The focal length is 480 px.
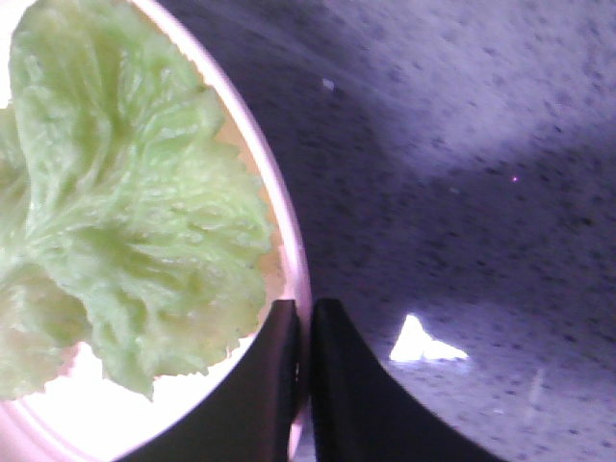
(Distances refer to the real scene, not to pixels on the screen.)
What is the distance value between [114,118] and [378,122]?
8.0 centimetres

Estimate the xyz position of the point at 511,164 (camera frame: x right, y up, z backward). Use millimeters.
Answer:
(61, 15, -143)

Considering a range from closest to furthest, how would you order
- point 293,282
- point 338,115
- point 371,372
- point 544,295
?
point 371,372
point 293,282
point 544,295
point 338,115

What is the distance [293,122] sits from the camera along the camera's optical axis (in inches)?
6.70

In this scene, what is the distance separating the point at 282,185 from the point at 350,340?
0.04m

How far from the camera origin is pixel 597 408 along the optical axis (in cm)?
13.9

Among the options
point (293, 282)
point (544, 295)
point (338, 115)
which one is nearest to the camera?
point (293, 282)

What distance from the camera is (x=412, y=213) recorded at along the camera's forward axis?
0.509 feet

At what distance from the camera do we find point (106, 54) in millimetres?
117

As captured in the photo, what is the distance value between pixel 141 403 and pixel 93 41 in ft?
0.40

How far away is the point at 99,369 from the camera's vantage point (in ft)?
0.55

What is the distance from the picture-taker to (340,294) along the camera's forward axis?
0.17m

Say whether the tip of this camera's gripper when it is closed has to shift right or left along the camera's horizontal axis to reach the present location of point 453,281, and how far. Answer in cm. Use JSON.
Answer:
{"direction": "right", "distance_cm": 4.6}

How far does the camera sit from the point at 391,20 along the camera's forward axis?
152mm

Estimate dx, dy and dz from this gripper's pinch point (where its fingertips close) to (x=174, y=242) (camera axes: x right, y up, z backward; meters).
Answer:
(-0.037, 0.023, -0.012)

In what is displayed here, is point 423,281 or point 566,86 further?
point 423,281

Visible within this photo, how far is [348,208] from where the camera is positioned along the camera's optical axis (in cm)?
16.5

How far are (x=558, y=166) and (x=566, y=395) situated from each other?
67mm

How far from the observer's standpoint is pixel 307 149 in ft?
0.55

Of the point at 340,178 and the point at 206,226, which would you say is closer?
the point at 206,226

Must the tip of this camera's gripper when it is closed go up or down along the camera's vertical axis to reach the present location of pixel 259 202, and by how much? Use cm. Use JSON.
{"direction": "up", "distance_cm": 3.3}

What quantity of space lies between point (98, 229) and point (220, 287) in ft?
0.14

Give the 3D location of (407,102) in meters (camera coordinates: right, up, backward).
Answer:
(0.032, 0.036, -0.153)

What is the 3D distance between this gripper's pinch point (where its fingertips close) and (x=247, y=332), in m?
0.02

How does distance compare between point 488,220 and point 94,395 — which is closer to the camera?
point 488,220

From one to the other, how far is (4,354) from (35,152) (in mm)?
75

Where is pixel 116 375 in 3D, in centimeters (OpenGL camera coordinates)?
(-5.4, -4.5, -13.5)
